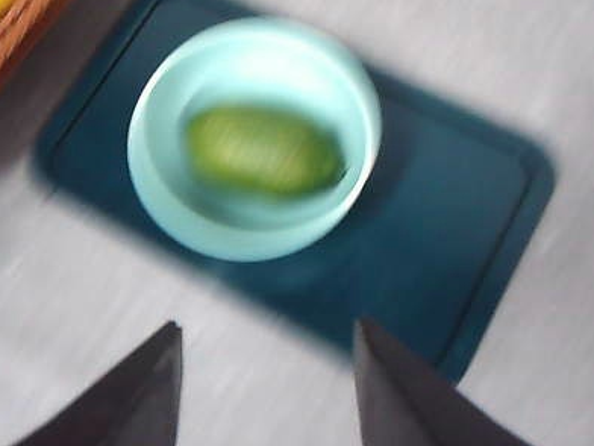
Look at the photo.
Input: What depth would a depth sensor at the camera report for the spot at (15,367)?
a) 3038 mm
b) 364 mm
c) 738 mm
d) 1497 mm
Output: b)
Input: I want to know how far the spot at (271,326) is from the camera.
a) 78 mm
b) 169 mm
c) 799 mm
d) 367 mm
Output: d)
Input: Find the depth of the spot at (422,292).
a) 367 mm
b) 623 mm
Output: a)
Input: Tell me how far it is between the spot at (293,219) and the spot at (422,292).
a) 80 mm
b) 51 mm
Output: a)
Input: Depth to the spot at (161,129), please.
a) 623 mm
b) 350 mm
c) 1106 mm
Output: b)
Input: Depth reading at the spot at (467,78)?
a) 398 mm
b) 835 mm
c) 577 mm
d) 275 mm
Output: a)
Input: Is it more than 800 mm from the camera to the spot at (182,273)?
a) No
b) Yes
Output: a)
Input: How far from the spot at (467,78) is the spot at (182,273)?
a) 113 mm
b) 199 mm
Output: b)
